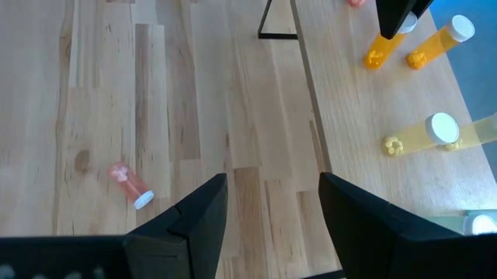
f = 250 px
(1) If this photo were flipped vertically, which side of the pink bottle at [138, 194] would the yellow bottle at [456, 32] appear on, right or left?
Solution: Right.
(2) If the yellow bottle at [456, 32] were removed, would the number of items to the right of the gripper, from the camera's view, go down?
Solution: Yes.
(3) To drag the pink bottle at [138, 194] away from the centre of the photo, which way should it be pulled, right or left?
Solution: Left.
